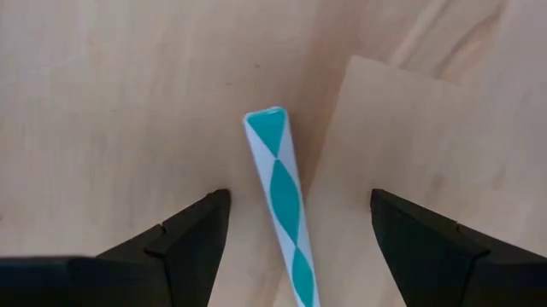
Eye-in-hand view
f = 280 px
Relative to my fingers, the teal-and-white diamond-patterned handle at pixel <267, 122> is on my left.
